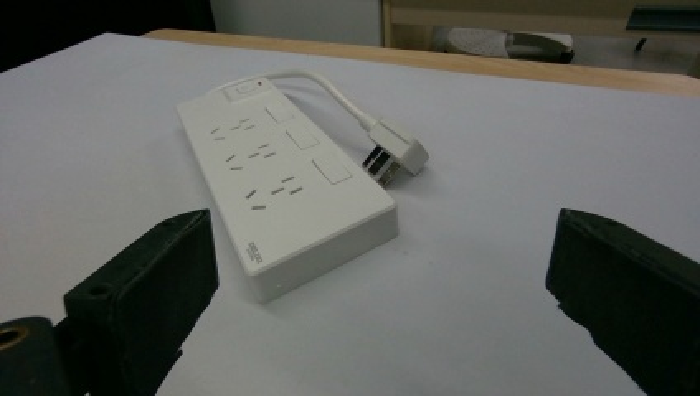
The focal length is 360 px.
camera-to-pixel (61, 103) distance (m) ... 0.396
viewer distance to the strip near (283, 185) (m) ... 0.213
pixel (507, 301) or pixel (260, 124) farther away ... pixel (260, 124)
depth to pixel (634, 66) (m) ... 1.650
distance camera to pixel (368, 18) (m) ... 1.442
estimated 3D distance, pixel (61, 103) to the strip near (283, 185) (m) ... 0.349
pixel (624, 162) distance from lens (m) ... 0.239
